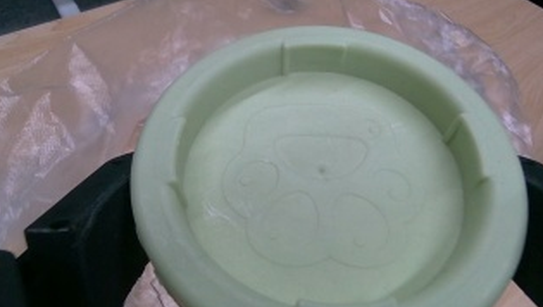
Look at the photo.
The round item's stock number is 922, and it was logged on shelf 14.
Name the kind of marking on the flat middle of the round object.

Faint outlined curved shapes

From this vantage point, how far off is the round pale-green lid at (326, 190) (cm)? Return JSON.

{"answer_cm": 8.0}

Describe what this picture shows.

A round, pale green plastic object is held between black gripper fingers above clear plastic on a wooden surface.

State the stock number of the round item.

The round item's stock number is 922.

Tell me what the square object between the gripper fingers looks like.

It's round, not square.

